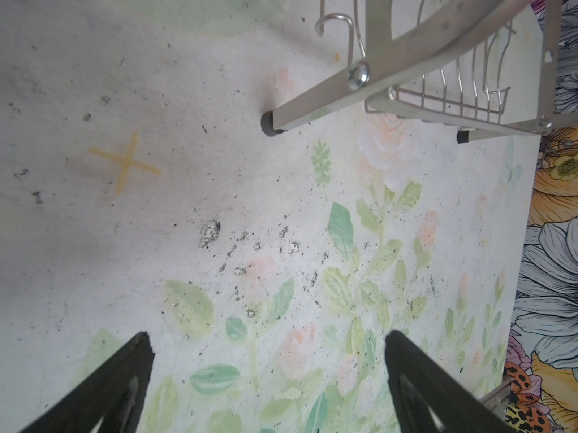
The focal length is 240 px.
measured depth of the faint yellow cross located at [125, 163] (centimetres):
12.2
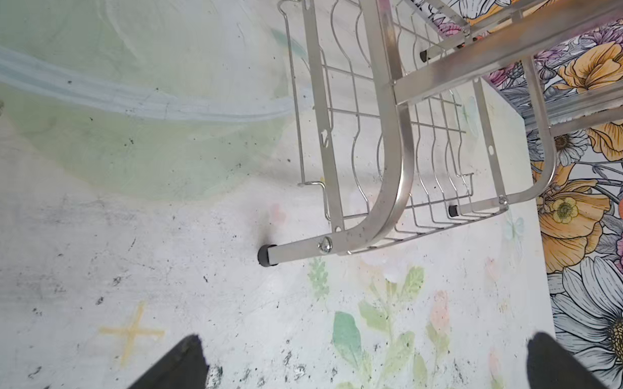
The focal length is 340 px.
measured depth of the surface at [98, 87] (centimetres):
23.1
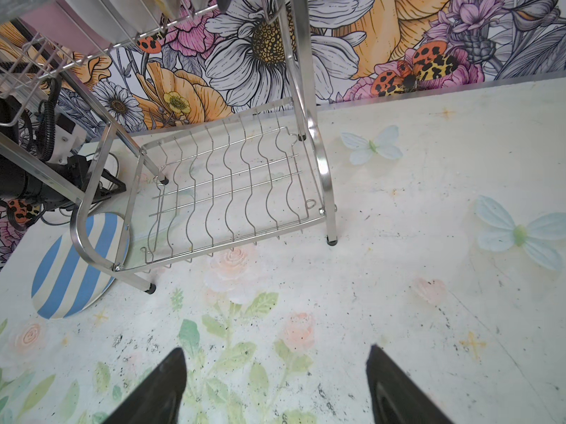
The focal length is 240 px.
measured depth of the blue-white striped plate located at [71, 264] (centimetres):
43.5
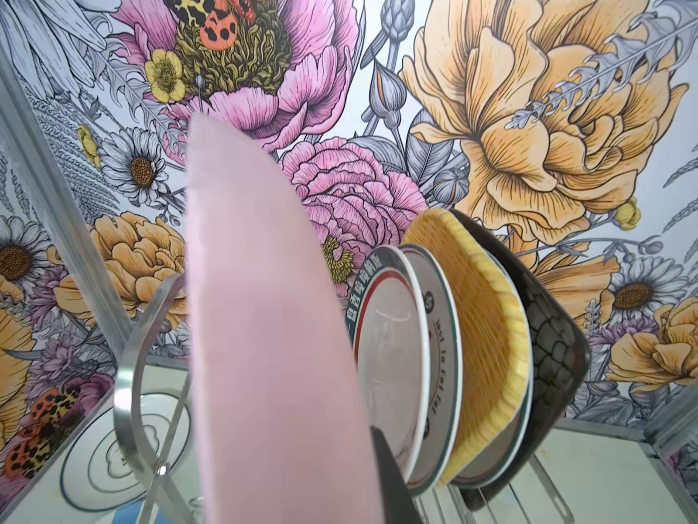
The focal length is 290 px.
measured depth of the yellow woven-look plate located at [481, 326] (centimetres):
20.3
